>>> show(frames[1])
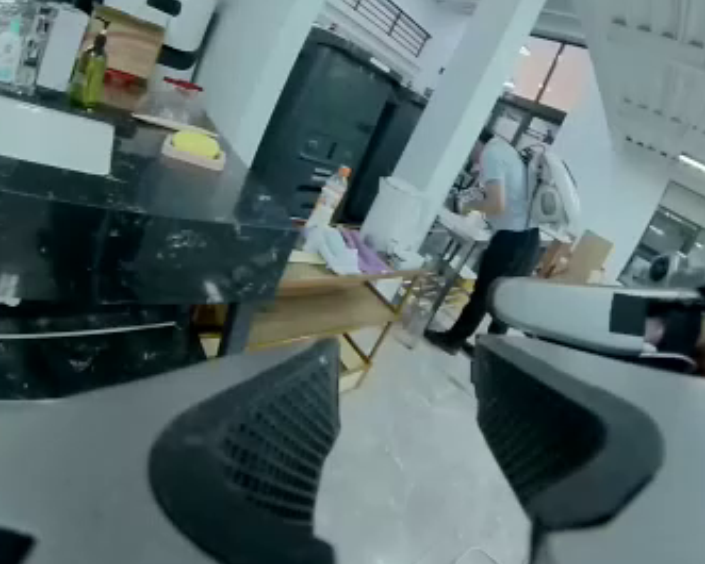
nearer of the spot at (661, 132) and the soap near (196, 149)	the soap near (196, 149)
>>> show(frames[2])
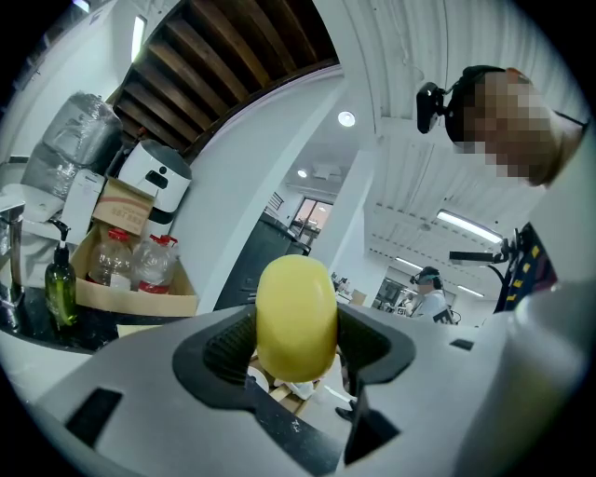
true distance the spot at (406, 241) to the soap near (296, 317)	467.3 cm
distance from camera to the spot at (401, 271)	516.7 cm
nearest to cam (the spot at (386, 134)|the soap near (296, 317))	the soap near (296, 317)
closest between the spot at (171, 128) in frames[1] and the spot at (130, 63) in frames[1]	the spot at (171, 128) in frames[1]
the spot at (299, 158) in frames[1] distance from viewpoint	137.1 cm
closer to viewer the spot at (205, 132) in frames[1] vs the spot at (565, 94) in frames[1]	the spot at (205, 132) in frames[1]
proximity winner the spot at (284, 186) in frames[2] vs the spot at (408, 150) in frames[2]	the spot at (408, 150) in frames[2]
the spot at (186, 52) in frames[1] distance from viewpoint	124.4 cm
